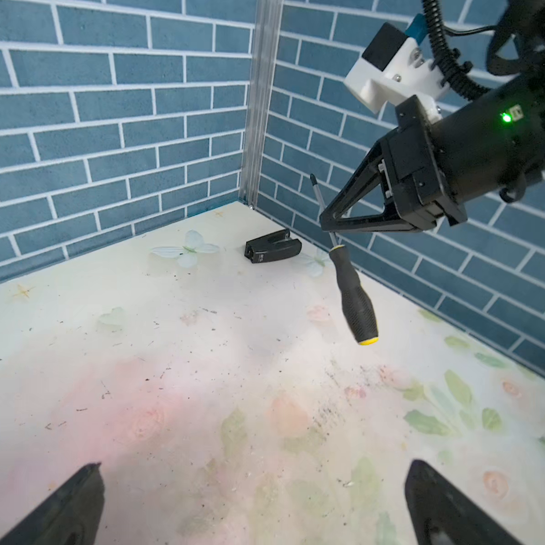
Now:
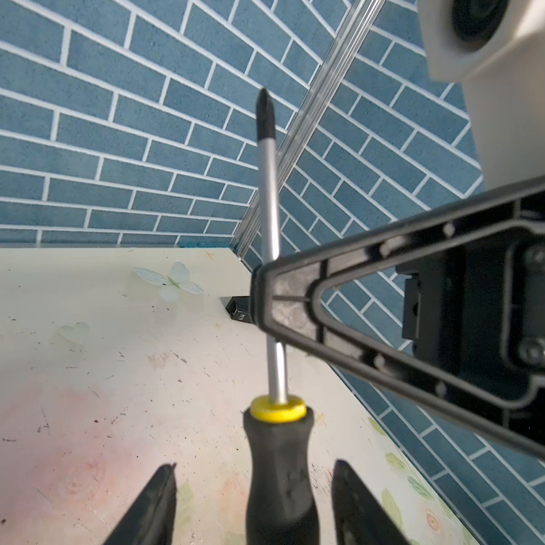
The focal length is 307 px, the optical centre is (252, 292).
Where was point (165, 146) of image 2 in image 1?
[136, 125]
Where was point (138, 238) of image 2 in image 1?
[149, 223]
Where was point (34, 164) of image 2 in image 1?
[33, 189]
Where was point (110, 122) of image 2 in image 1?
[78, 122]
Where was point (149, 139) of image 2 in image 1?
[119, 124]
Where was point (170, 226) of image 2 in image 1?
[174, 201]
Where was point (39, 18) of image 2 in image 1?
out of view
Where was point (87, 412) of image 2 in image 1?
[138, 374]
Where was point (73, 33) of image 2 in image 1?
[10, 52]
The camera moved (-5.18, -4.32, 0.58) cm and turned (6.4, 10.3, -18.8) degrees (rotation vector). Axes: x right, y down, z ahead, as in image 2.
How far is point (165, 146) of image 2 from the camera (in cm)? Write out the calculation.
Match in image 1: (136, 125)
Lens distortion: small, but non-square pixels can throw off triangulation
Depth ~ 46.9 cm
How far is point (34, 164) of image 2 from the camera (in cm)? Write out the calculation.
Match in image 1: (33, 189)
Lens distortion: small, but non-square pixels can throw off triangulation
Depth ~ 38.2 cm
